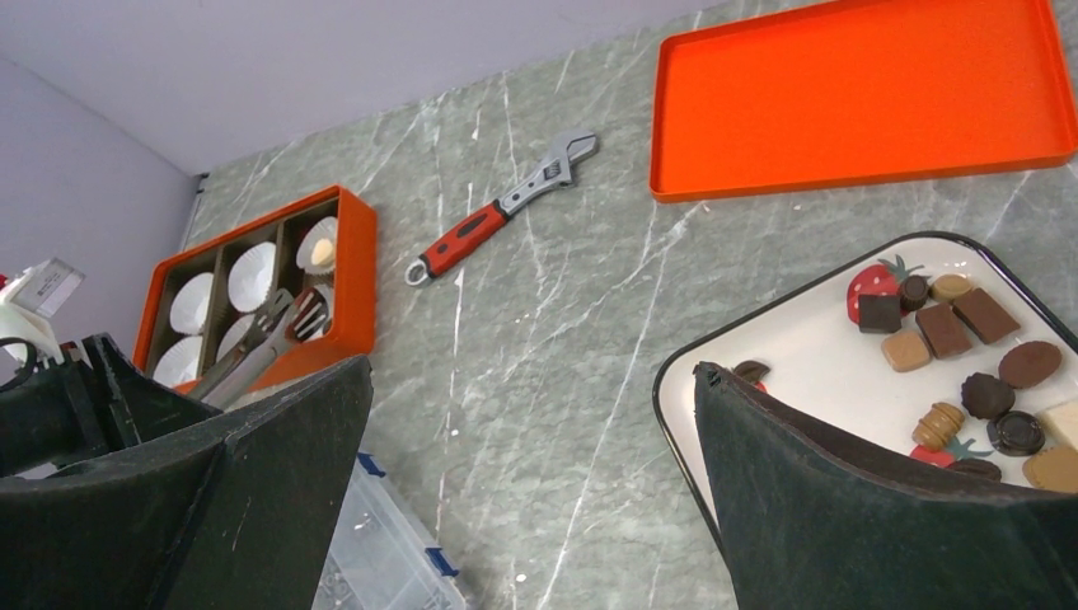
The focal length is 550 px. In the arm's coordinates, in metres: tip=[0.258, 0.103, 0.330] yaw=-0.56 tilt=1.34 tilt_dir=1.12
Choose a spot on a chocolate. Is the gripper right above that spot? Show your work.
Chocolate: pixel (978, 310)
Spot straight below the gripper: (717, 496)
Error right in the image ~ 0.191 m
Error up in the image ~ 0.111 m
Image right, in the arm's axes = (cos(yaw), sin(yaw)) = (cos(-0.56), sin(-0.56)) = (0.847, -0.531)
Image up, in the arm's axes = (-sin(yaw), cos(yaw)) = (0.531, 0.847)
Move = error right * image right + error up * image up = 0.191 * (0.847, -0.531) + 0.111 * (0.531, 0.847) = (0.221, -0.007) m
Goal = tip + move = (0.258, 0.103) + (0.221, -0.007) = (0.479, 0.096) m
Length of the move = sqrt(0.221**2 + (-0.007)**2) = 0.221 m
Lined up (within 0.02 m)? 0.221 >= 0.02, so no
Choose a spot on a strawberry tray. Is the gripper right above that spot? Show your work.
Strawberry tray: pixel (833, 378)
Spot straight below the gripper: (717, 496)
Error right in the image ~ 0.094 m
Error up in the image ~ 0.079 m
Image right, in the arm's axes = (cos(yaw), sin(yaw)) = (cos(-0.56), sin(-0.56)) = (0.847, -0.531)
Image up, in the arm's axes = (-sin(yaw), cos(yaw)) = (0.531, 0.847)
Move = error right * image right + error up * image up = 0.094 * (0.847, -0.531) + 0.079 * (0.531, 0.847) = (0.122, 0.017) m
Goal = tip + move = (0.258, 0.103) + (0.122, 0.017) = (0.380, 0.120) m
Length of the move = sqrt(0.122**2 + 0.017**2) = 0.123 m
Lined up (within 0.02 m)? 0.123 >= 0.02, so no
